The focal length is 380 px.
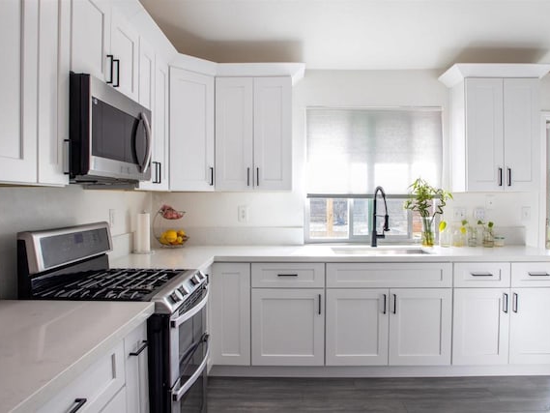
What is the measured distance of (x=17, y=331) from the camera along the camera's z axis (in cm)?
116

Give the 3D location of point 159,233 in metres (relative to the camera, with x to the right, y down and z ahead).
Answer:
(-0.95, 0.22, 3.18)

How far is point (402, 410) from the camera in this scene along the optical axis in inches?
90.5

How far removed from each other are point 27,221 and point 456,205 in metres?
3.04

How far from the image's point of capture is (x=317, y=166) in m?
3.25

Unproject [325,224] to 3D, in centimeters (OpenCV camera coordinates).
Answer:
(44, 16, 333)

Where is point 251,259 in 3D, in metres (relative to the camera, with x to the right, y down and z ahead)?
(-0.16, 0.36, 2.61)

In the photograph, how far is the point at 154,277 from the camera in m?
1.88

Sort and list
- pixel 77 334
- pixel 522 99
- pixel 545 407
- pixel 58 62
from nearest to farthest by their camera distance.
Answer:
1. pixel 77 334
2. pixel 58 62
3. pixel 545 407
4. pixel 522 99

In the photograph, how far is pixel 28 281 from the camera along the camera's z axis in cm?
152

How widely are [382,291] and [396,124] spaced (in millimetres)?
1460

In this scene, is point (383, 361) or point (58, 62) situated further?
point (383, 361)

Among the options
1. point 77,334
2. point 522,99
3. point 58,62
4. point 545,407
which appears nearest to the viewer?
point 77,334

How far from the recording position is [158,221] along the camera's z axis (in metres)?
3.19

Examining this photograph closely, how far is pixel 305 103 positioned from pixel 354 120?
44 centimetres

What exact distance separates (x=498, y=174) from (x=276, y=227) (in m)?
1.78

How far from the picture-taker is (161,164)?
2.49 meters

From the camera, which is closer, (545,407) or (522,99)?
(545,407)

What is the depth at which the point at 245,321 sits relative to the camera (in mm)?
2642

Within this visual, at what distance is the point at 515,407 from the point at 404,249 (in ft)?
4.15

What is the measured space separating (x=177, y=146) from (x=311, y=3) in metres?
1.27

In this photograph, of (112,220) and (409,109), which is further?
(409,109)

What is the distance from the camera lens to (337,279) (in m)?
2.62
